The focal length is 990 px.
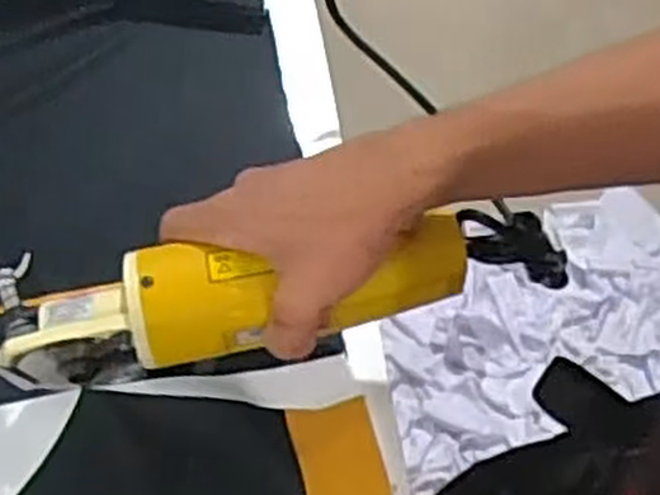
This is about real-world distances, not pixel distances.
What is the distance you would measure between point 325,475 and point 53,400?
15.2 cm

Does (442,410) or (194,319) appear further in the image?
(442,410)

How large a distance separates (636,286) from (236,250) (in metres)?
1.178

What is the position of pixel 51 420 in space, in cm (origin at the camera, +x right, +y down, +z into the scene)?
(-15.0, 9.4, 53.0)

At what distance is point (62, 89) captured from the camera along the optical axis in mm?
651

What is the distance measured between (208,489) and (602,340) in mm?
1077

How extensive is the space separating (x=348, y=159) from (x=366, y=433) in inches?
6.86

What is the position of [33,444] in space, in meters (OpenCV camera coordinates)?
(-0.158, 0.105, 0.525)

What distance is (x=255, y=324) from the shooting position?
0.491m

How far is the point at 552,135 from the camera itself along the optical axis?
0.439 metres

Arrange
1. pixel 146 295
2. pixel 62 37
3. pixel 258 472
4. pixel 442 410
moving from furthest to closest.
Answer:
pixel 442 410 > pixel 62 37 > pixel 258 472 > pixel 146 295

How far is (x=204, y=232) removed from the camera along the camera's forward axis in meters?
0.496

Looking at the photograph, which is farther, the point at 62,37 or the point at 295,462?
the point at 62,37

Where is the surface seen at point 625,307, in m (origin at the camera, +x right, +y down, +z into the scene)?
(0.434, 0.087, 1.532)

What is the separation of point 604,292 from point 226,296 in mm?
1145

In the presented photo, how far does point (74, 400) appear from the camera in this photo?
1.750ft

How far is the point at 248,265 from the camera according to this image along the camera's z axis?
0.487 meters

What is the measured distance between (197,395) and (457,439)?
90.5cm

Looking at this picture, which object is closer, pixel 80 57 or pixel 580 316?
pixel 80 57

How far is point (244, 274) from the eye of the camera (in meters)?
0.487

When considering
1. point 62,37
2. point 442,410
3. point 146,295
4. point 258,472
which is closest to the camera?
point 146,295

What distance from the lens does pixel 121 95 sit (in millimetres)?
659

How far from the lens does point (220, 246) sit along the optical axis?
49.2 centimetres
